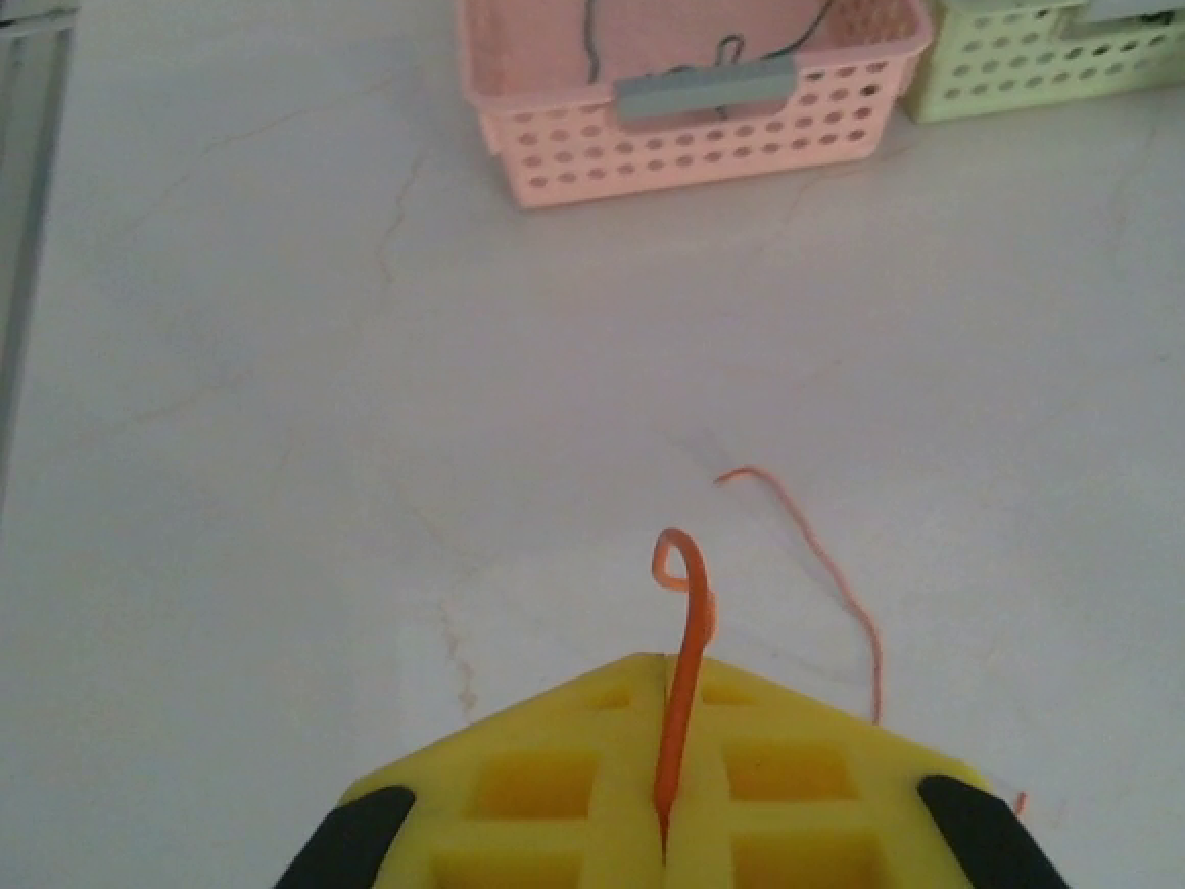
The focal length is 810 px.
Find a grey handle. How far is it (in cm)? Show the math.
Pixel: (769, 80)
Edges: (618, 102), (797, 74)
Size in the image = √((797 - 618)² + (102 - 74)²) = 181 px
Physical size ≈ 7.8 cm
Distance from the camera = focal length × physical size / size in the image = 810 × 7.8 / 181 = 34.9 cm
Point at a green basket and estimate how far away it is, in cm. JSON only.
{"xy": [1036, 41], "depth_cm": 37.9}
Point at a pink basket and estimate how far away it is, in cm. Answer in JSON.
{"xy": [669, 117], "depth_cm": 36.8}
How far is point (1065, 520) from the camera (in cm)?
33.7
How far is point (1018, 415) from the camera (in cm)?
35.8
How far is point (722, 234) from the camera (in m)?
0.408
